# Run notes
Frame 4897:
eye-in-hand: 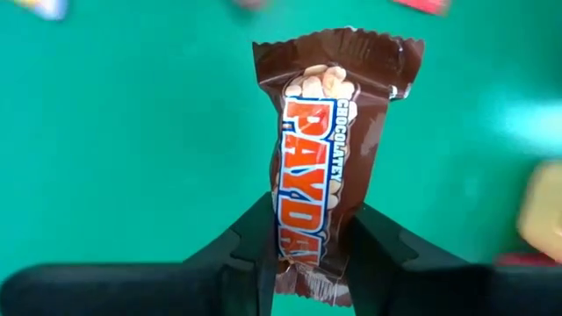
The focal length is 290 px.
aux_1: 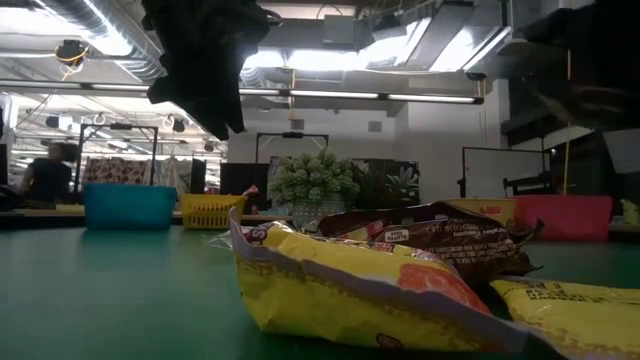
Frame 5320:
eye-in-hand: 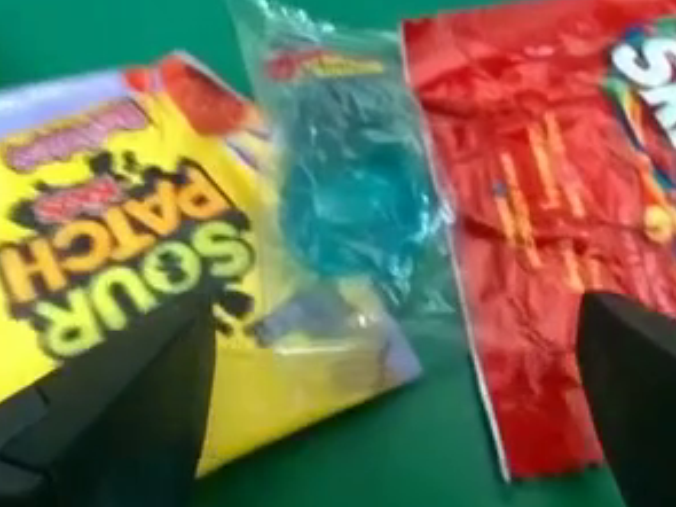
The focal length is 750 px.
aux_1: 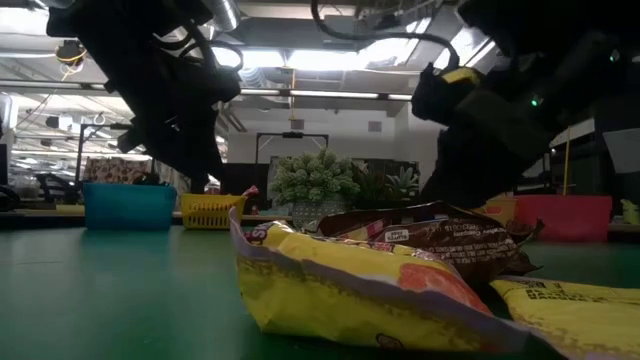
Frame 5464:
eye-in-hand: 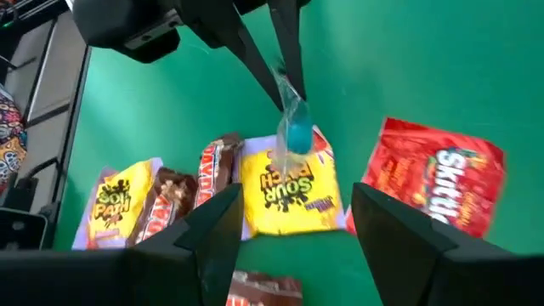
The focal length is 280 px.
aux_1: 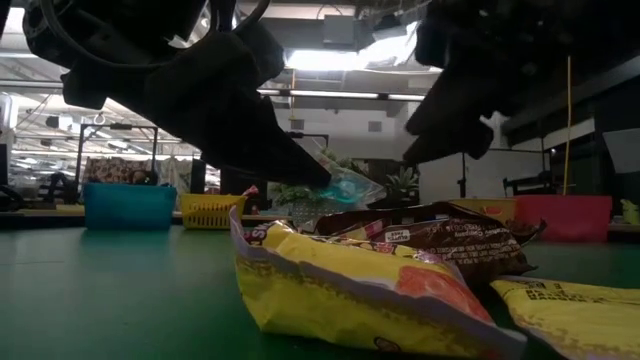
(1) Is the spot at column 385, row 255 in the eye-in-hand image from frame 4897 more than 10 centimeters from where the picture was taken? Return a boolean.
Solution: False
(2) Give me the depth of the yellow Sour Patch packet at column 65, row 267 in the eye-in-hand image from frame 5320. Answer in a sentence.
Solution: From where the picture was taken, the yellow Sour Patch packet at column 65, row 267 in the eye-in-hand image from frame 5320 is about 11.6 centimeters away.
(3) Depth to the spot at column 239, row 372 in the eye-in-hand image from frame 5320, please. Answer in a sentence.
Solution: The camera is separated from the spot at column 239, row 372 in the eye-in-hand image from frame 5320 by 11.4 centimeters.
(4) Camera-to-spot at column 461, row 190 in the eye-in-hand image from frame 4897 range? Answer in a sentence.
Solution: The range from the camera to the spot at column 461, row 190 in the eye-in-hand image from frame 4897 is 25.9 centimeters.
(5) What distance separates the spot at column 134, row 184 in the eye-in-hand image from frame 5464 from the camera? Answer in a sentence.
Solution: The camera is separated from the spot at column 134, row 184 in the eye-in-hand image from frame 5464 by 22.7 centimeters.
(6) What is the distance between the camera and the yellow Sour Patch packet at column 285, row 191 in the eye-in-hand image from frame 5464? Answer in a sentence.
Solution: Relative to the camera, the yellow Sour Patch packet at column 285, row 191 in the eye-in-hand image from frame 5464 sits at a depth of 19.7 centimeters.
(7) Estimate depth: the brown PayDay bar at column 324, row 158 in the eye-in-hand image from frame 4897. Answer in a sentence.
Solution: Seen from the camera, the brown PayDay bar at column 324, row 158 in the eye-in-hand image from frame 4897 lies at a depth of 7.9 centimeters.
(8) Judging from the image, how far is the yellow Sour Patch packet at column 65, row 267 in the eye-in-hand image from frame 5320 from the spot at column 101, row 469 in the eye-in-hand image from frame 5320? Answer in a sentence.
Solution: The real-world distance between the yellow Sour Patch packet at column 65, row 267 in the eye-in-hand image from frame 5320 and the spot at column 101, row 469 in the eye-in-hand image from frame 5320 is approximately 5.5 centimeters.
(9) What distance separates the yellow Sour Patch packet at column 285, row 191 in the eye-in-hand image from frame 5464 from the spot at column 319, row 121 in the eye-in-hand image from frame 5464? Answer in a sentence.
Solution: The vector from the yellow Sour Patch packet at column 285, row 191 in the eye-in-hand image from frame 5464 to the spot at column 319, row 121 in the eye-in-hand image from frame 5464 has a length of 6.4 centimeters.
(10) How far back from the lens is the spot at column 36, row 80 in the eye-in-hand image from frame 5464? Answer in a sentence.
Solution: Seen from the camera, the spot at column 36, row 80 in the eye-in-hand image from frame 5464 lies at a depth of 213.8 centimeters.
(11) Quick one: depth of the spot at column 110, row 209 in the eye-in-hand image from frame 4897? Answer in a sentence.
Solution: Measured from the camera, the spot at column 110, row 209 in the eye-in-hand image from frame 4897 is 18.7 centimeters away.
